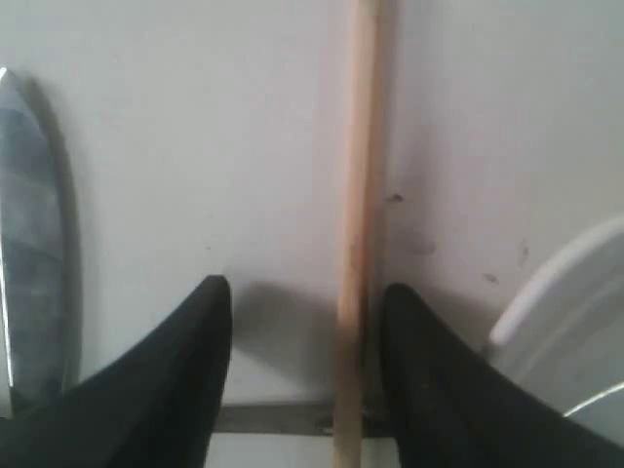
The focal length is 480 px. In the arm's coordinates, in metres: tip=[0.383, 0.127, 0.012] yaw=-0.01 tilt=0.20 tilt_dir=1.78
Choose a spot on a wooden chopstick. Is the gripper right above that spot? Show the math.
Wooden chopstick: pixel (357, 195)
Where the gripper would land: (309, 332)
Error right in the image ≈ 0.011 m
Error up in the image ≈ 0.036 m
Image right, in the arm's axes = (cos(yaw), sin(yaw)) = (cos(-0.01), sin(-0.01)) = (1.000, -0.010)
Image up, in the arm's axes = (-sin(yaw), cos(yaw)) = (0.010, 1.000)
Move = error right × image right + error up × image up = 0.011 × (1.000, -0.010) + 0.036 × (0.010, 1.000) = (0.011, 0.036) m
Target = tip + move = (0.383, 0.127) + (0.011, 0.036) = (0.394, 0.163) m
Length of the move = √(0.011² + 0.036²) = 0.038 m
Lined up (within 0.02 m)? 0.038 ≥ 0.02, so no
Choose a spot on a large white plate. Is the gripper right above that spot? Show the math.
Large white plate: pixel (571, 288)
Where the gripper would land: (309, 332)
Error right in the image ≈ 0.063 m
Error up in the image ≈ 0.016 m
Image right, in the arm's axes = (cos(yaw), sin(yaw)) = (cos(-0.01), sin(-0.01)) = (1.000, -0.010)
Image up, in the arm's axes = (-sin(yaw), cos(yaw)) = (0.010, 1.000)
Move = error right × image right + error up × image up = 0.063 × (1.000, -0.010) + 0.016 × (0.010, 1.000) = (0.063, 0.015) m
Target = tip + move = (0.383, 0.127) + (0.063, 0.015) = (0.446, 0.142) m
Length of the move = √(0.063² + 0.015²) = 0.065 m
Lined up (within 0.02 m)? 0.065 ≥ 0.02, so no
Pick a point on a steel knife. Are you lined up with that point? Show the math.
Steel knife: pixel (30, 245)
Where the gripper would land: (309, 332)
Error right in the image ≈ -0.071 m
Error up in the image ≈ 0.020 m
Image right, in the arm's axes = (cos(yaw), sin(yaw)) = (cos(-0.01), sin(-0.01)) = (1.000, -0.010)
Image up, in the arm's axes = (-sin(yaw), cos(yaw)) = (0.010, 1.000)
Move = error right × image right + error up × image up = -0.071 × (1.000, -0.010) + 0.020 × (0.010, 1.000) = (-0.071, 0.021) m
Target = tip + move = (0.383, 0.127) + (-0.071, 0.021) = (0.312, 0.148) m
Length of the move = √((-0.071)² + 0.021²) = 0.074 m
Lined up (within 0.02 m)? 0.074 ≥ 0.02, so no
